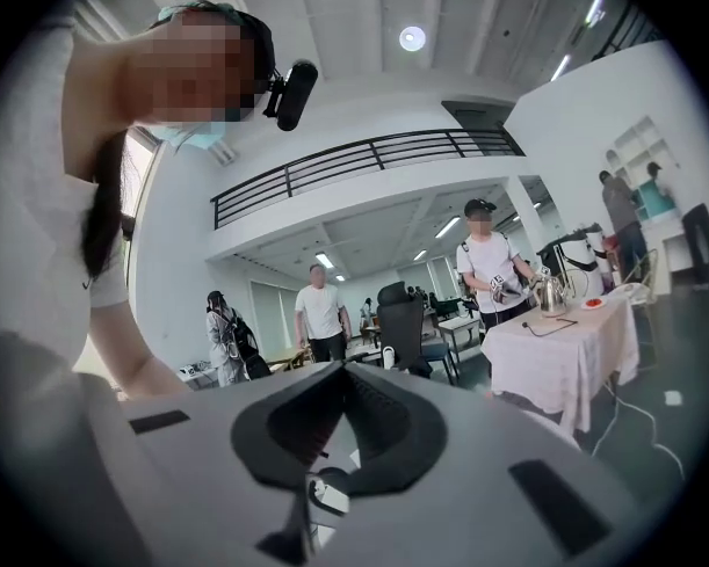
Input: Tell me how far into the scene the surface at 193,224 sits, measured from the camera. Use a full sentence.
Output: The estimated depth of the surface at 193,224 from the camera is 7.2 feet.
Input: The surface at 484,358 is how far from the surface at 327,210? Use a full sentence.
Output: The surface at 327,210 and the surface at 484,358 sit about 9.1 feet from each other.
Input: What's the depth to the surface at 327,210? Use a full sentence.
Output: The estimated depth of the surface at 327,210 from the camera is 7.5 feet.
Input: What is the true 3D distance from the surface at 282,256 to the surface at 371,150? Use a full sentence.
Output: A straight line from the surface at 282,256 to the surface at 371,150 would be 9.4 feet long.
